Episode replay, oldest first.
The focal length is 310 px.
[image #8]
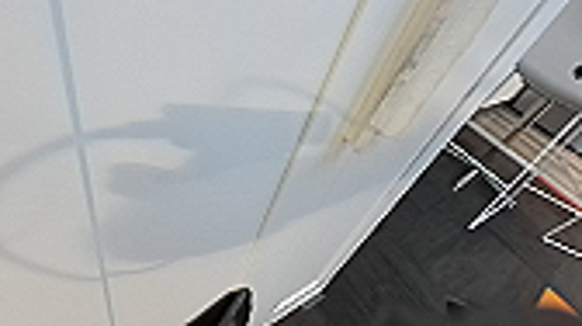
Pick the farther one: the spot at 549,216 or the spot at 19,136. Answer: spot at 549,216
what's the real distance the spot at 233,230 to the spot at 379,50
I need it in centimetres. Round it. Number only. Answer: 28
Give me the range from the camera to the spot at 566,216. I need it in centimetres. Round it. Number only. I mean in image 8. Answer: 207
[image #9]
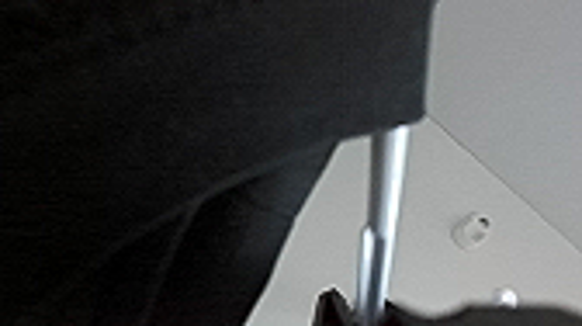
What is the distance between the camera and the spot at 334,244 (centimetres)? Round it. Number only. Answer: 34
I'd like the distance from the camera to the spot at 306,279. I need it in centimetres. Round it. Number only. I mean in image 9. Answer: 33
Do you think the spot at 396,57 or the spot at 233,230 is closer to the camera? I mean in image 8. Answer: spot at 396,57
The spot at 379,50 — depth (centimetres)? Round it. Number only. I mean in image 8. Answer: 32
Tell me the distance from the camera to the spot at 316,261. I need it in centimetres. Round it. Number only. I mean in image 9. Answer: 33
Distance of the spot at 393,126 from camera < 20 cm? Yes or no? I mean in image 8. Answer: No
